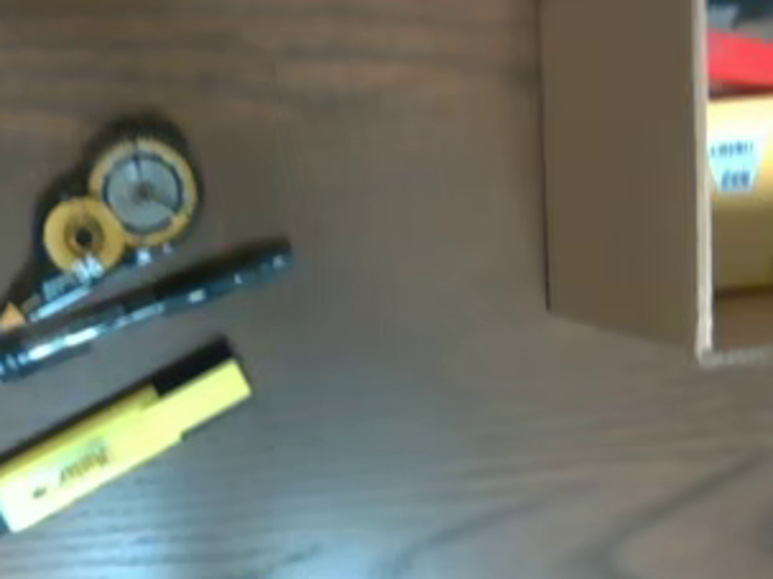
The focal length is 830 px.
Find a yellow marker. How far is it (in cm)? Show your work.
Pixel: (65, 462)
Edges: (93, 411), (127, 471)
Span in the image = sqrt((127 - 93)^2 + (471 - 411)^2) = 69 px
Real span ≈ 2.7 cm
Depth = focal length * real span / span in the image = 830 * 2.7 / 69 = 32.5 cm
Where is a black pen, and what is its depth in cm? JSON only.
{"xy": [14, 355], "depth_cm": 31.6}
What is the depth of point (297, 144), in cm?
33.0
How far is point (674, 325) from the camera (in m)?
0.277
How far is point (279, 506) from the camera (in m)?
0.353
